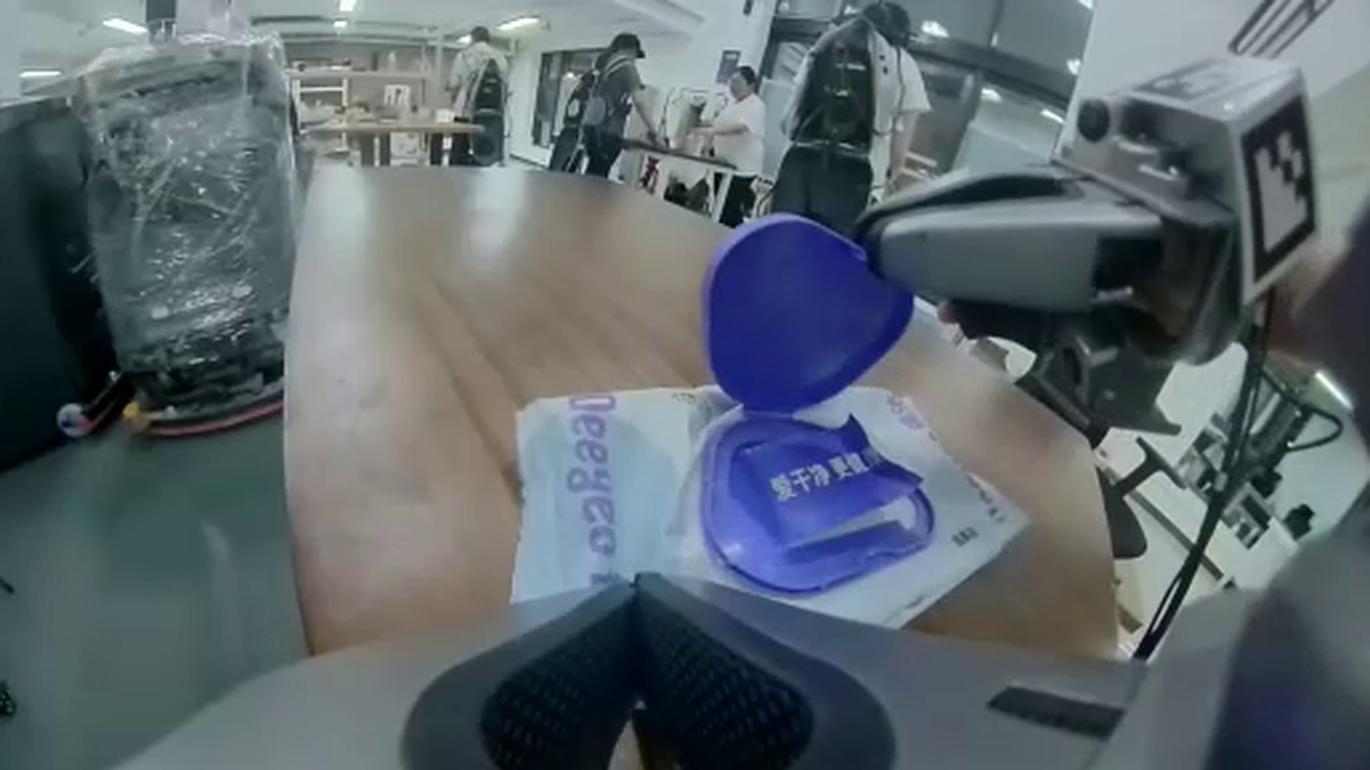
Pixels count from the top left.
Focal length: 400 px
Find the true width of the blue lid.
roughly 7.3 cm
How far from the camera would you say the pack is?
roughly 12.3 cm
What's the camera depth reading for the blue lid?
roughly 14.1 cm
